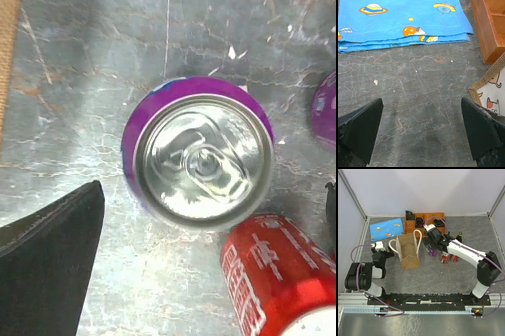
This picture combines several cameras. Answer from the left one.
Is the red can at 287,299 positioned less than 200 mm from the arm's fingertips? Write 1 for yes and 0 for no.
1
